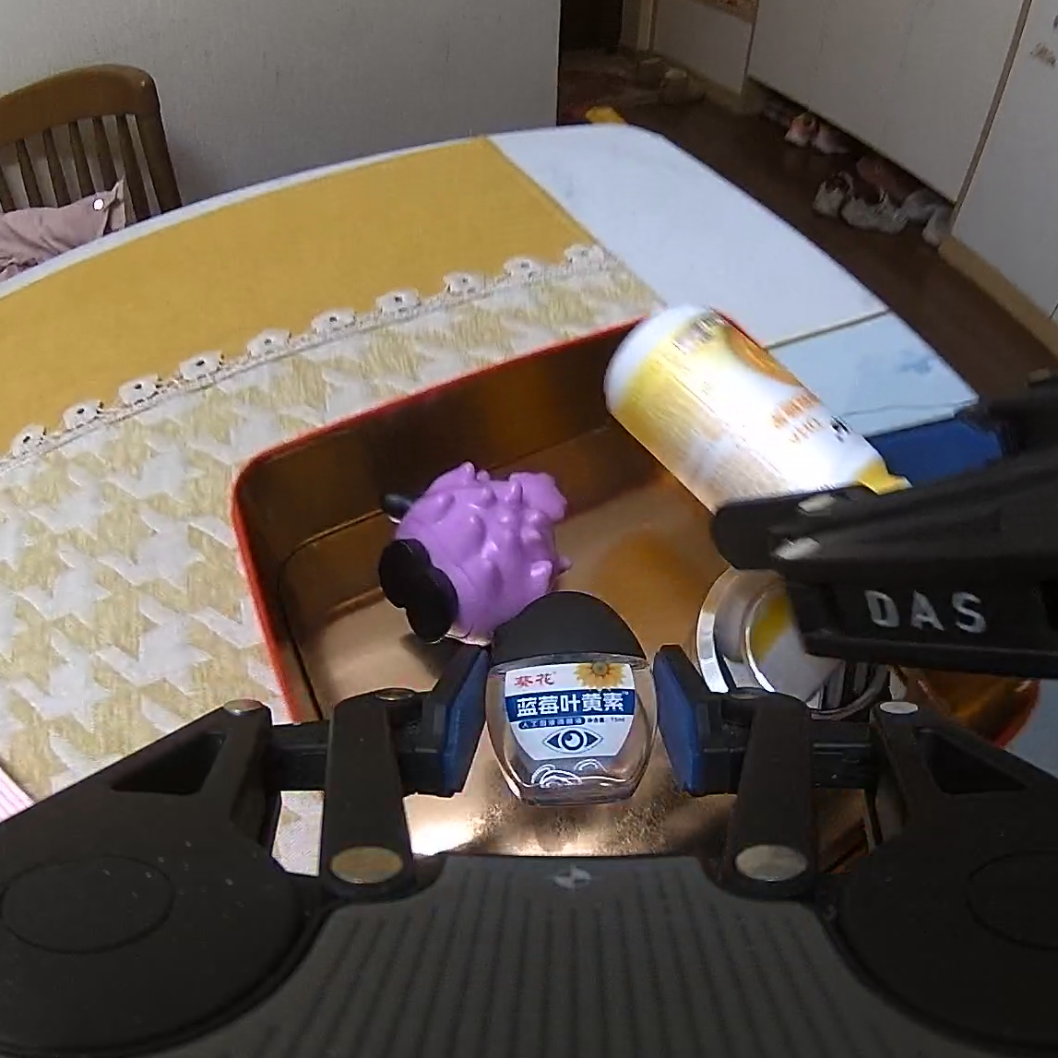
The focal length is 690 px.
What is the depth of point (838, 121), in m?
1.910
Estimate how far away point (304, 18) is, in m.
0.819
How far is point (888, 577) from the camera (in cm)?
9.5
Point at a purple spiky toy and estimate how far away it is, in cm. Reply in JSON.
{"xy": [471, 553], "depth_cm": 19.7}
